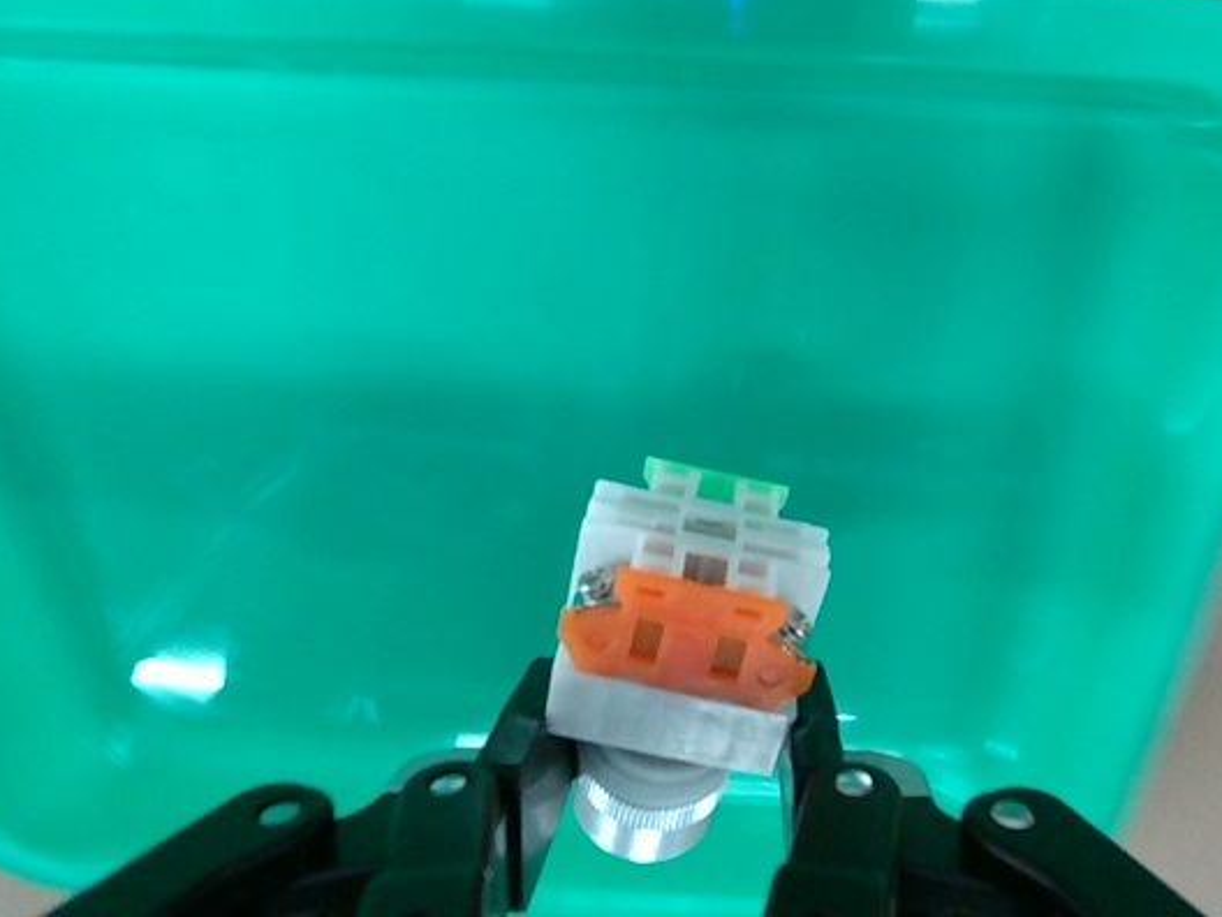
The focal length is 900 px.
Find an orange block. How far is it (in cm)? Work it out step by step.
Pixel: (683, 637)
Endpoints: (565, 611), (812, 662)
Apparent span = sqrt((812 - 565)^2 + (662 - 611)^2) = 252 px
Actual span ≈ 3.6 cm
Distance from the camera = focal length * actual span / apparent span = 900 * 3.6 / 252 = 12.9 cm
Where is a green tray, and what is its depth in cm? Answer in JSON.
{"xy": [376, 246], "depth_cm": 20.3}
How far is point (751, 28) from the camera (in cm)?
15.4
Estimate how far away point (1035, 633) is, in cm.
24.3
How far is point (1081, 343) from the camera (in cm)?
20.8
